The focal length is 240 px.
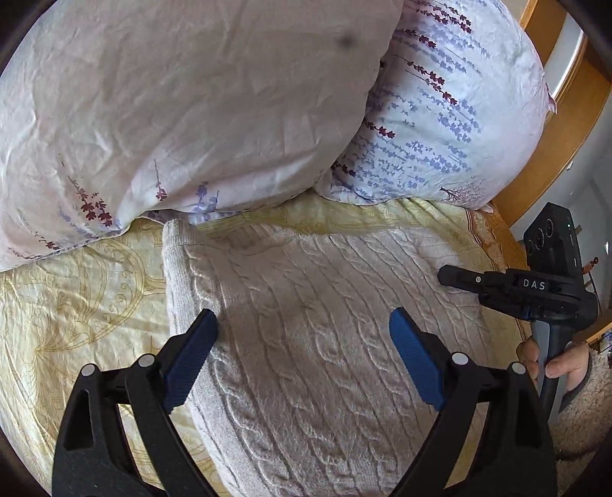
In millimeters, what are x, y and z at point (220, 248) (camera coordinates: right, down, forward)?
(-59, -2, 159)

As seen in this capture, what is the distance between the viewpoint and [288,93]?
12.0 cm

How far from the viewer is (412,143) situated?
8.94 inches

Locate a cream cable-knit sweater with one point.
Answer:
(325, 275)

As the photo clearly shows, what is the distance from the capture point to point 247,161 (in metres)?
0.148

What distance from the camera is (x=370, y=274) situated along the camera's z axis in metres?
0.180

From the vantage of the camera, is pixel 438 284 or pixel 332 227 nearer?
pixel 438 284

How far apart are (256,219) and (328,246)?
0.075 meters

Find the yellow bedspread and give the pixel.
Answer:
(77, 306)

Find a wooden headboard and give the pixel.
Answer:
(566, 134)

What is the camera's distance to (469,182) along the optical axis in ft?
0.906

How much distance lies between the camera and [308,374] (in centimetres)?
11.5

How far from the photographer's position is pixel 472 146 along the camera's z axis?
0.219 m

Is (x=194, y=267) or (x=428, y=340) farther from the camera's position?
(x=194, y=267)

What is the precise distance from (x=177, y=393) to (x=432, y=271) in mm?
212

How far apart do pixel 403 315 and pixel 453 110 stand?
233mm

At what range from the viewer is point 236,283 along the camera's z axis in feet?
0.453

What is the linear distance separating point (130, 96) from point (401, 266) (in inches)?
8.76

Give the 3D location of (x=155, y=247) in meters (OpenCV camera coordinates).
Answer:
(-0.126, -0.003, 0.171)

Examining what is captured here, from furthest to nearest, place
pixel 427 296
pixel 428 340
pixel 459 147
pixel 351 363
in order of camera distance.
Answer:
pixel 459 147, pixel 427 296, pixel 351 363, pixel 428 340
